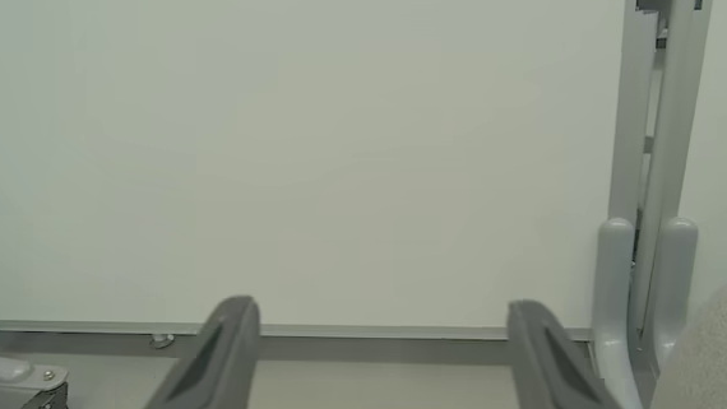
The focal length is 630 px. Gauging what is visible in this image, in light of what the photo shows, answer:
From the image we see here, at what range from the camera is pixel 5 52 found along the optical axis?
2.566 ft

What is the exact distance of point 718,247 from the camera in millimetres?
717

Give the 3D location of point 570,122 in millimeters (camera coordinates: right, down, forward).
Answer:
(226, -88, 698)

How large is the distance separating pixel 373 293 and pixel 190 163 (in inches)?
11.40

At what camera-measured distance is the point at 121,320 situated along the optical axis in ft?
3.049

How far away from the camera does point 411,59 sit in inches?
27.63

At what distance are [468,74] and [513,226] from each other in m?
0.189

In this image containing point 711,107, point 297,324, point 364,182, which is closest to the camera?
point 711,107

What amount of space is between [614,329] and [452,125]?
32.0cm

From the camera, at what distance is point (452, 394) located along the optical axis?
2.671 feet

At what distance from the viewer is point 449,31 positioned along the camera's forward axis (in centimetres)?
68.3

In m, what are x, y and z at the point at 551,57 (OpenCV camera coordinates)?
(0.197, -0.152, 0.675)

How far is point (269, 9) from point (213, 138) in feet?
0.565

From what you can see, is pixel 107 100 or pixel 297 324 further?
pixel 297 324

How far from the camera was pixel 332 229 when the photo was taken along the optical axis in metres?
0.802

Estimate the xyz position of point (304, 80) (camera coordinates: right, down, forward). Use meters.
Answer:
(-0.068, -0.140, 0.732)

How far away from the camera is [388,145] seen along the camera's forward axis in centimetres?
74.6

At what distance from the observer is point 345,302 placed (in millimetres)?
845

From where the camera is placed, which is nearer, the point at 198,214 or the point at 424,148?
the point at 424,148

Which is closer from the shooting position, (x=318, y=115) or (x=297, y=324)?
(x=318, y=115)

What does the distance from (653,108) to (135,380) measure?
0.786m

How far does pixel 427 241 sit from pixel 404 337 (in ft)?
0.492

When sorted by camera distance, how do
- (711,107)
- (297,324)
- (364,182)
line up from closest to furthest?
(711,107), (364,182), (297,324)
